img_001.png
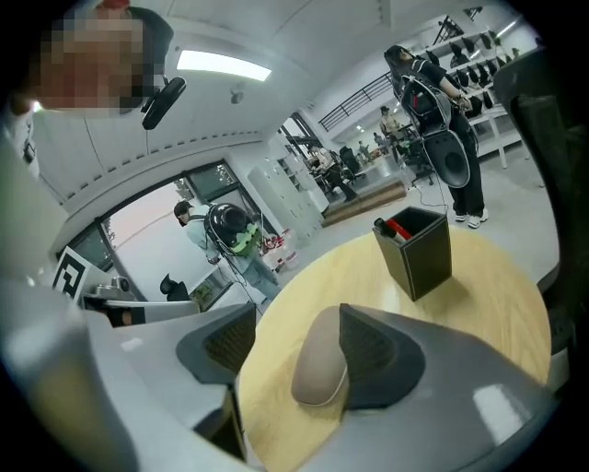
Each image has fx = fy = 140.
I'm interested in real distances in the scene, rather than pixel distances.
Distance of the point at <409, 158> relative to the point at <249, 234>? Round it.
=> 2.6 metres
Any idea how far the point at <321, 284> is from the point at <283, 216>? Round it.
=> 2.2 metres
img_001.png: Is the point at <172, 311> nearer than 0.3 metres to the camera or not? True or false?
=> True
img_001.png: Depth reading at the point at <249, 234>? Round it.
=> 1.0 metres
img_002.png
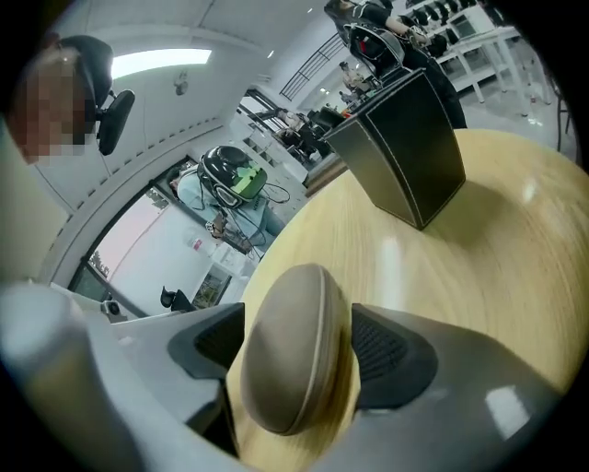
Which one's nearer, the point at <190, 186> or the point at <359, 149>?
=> The point at <359, 149>
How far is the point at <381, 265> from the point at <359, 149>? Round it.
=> 0.1 metres
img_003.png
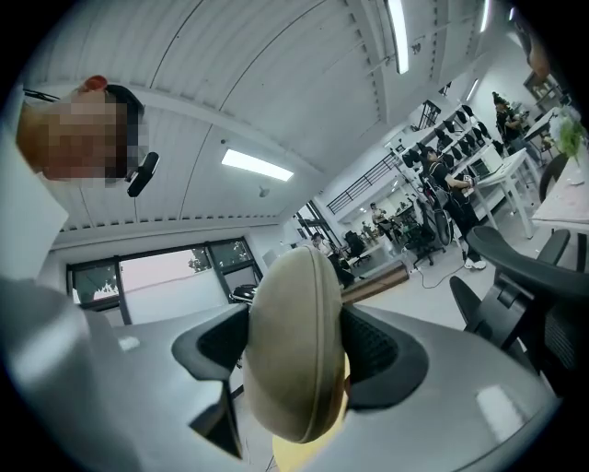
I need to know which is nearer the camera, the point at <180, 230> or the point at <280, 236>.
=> The point at <180, 230>
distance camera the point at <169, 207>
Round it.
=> 1.6 metres
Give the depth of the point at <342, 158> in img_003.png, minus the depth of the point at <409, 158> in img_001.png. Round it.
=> 1.1 metres
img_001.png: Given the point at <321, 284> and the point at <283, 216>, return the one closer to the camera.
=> The point at <321, 284>
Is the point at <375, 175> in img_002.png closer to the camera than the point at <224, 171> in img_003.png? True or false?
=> True
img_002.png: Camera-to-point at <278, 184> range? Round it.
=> 2.4 metres
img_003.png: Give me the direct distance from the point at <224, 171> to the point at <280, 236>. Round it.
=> 2.3 metres
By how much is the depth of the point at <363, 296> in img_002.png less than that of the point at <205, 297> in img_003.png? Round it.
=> 1.9 metres
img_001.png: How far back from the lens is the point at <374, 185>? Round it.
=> 2.5 metres
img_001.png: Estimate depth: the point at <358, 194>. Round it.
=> 2.7 metres
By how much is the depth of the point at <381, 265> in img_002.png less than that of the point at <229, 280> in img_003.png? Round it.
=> 2.3 metres
